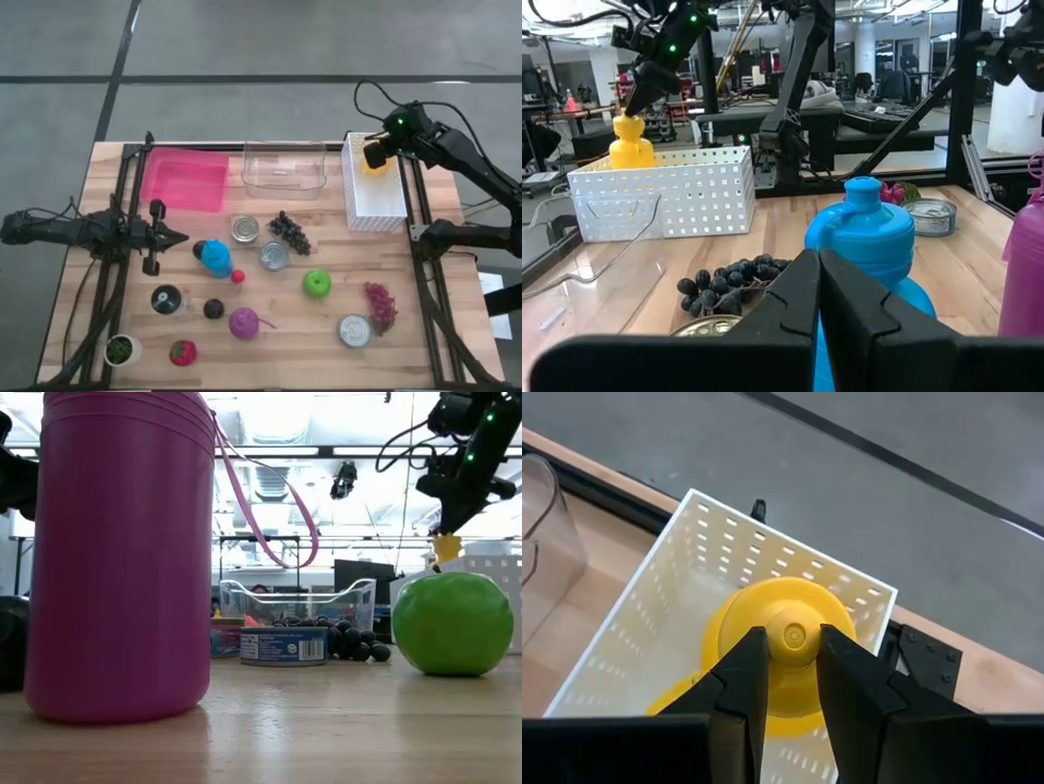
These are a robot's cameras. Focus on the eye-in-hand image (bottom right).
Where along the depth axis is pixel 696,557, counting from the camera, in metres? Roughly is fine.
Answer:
0.28
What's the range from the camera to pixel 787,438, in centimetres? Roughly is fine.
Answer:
154
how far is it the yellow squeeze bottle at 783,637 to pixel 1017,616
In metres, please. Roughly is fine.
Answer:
1.69
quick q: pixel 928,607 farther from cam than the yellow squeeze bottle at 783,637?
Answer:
yes
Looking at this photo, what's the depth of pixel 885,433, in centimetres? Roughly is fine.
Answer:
168
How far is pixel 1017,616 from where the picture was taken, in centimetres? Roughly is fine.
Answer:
149
